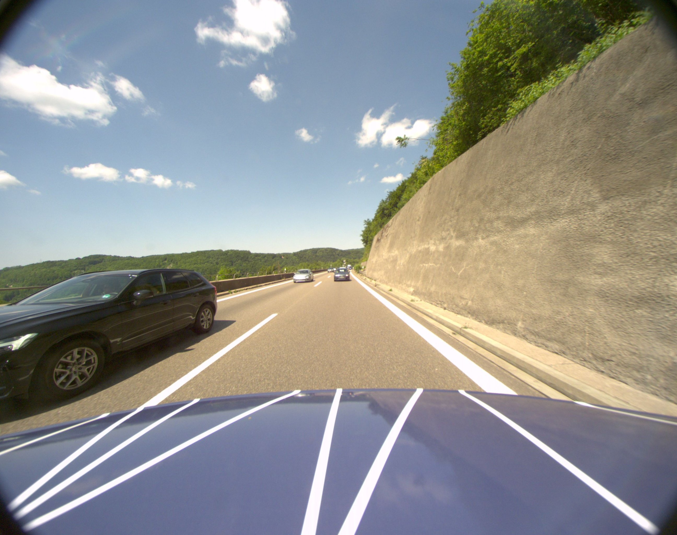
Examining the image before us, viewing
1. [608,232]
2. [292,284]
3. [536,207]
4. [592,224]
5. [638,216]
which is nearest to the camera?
[638,216]

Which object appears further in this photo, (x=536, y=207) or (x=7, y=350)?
(x=536, y=207)

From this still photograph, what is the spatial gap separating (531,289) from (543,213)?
1383mm

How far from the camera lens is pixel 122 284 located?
13.9 ft

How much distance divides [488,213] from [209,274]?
43627 mm

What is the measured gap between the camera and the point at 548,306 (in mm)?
3788

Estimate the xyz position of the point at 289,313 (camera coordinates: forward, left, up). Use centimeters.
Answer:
(890, 191, -161)

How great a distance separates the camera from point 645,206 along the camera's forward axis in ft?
9.26

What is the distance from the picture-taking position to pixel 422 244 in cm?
1083

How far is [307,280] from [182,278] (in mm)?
19384

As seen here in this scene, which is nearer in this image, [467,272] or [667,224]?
[667,224]

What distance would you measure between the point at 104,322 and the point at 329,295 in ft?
34.3

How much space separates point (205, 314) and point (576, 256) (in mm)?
7421

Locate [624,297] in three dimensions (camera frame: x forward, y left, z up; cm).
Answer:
(280, -335, -33)

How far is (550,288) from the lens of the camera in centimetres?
384

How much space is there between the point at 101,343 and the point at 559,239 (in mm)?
7198

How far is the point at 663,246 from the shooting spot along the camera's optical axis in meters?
2.58

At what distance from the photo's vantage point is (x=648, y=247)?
2.71m

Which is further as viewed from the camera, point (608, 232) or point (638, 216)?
point (608, 232)

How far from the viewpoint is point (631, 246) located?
2876 mm

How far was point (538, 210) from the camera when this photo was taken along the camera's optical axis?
14.5 feet

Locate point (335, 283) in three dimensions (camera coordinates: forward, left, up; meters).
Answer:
(22.82, 0.42, -1.30)

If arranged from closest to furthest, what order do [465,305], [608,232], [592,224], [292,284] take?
[608,232]
[592,224]
[465,305]
[292,284]
